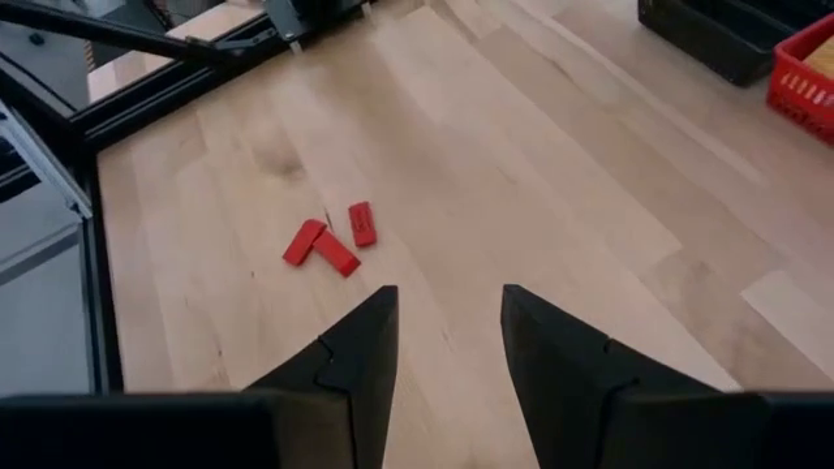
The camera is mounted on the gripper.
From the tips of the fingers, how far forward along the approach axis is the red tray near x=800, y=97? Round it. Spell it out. Twenty-six centimetres
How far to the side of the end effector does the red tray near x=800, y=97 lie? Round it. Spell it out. Right thirty centimetres
